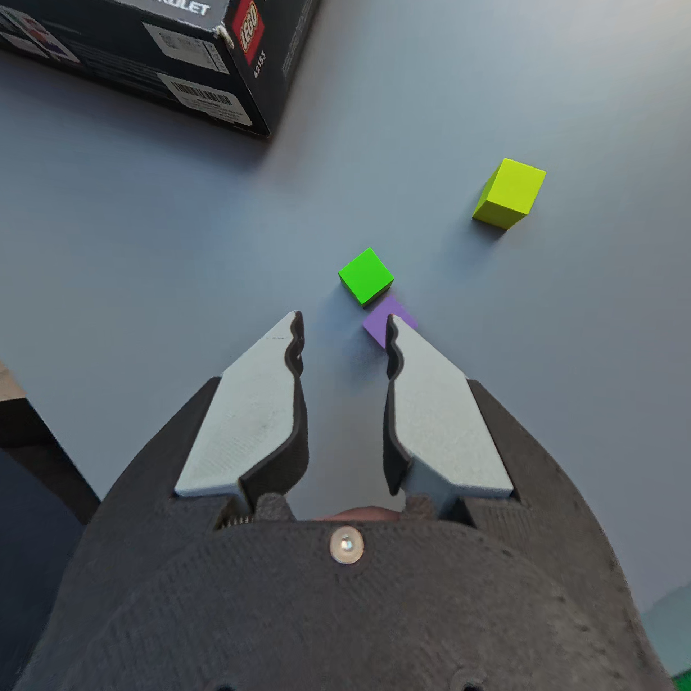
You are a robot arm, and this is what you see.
Question: Estimate the distance from the camera to the lime cube at column 510, row 192. Measure in m. Use a full sentence.
Answer: The range from the camera to the lime cube at column 510, row 192 is 0.167 metres.

Question: What is the depth value of the spot at column 75, row 239 (m)? Use a full sentence.
Answer: The spot at column 75, row 239 sits 0.219 metres from the camera.

Question: Depth-wise, how much farther is the green cube at column 366, row 276 than the spot at column 436, row 445 (m)? Use a full sentence.
Answer: The additional distance from the camera to the green cube at column 366, row 276, beyond the spot at column 436, row 445, is 0.106 metres.

Question: How far off is the spot at column 677, row 666 from whoever took this picture (m)? Use a full sentence.
Answer: The estimated depth of the spot at column 677, row 666 from the camera is 0.254 metres.

Question: How much is the distance from the spot at column 75, row 239 to the green cube at column 366, row 276 (m)? Use a full sentence.
Answer: The estimated distance from the green cube at column 366, row 276 to the spot at column 75, row 239 is 0.223 metres.

Question: How far off is the lime cube at column 510, row 192 from the spot at column 130, row 383 (m)? Use a full sentence.
Answer: From the spot at column 130, row 383 to the lime cube at column 510, row 192 it is 0.289 metres.

Question: Say the depth of the small purple cube at column 375, row 321. Measure in m. Use a full sentence.
Answer: In this image, the depth of the small purple cube at column 375, row 321 is roughly 0.184 metres.

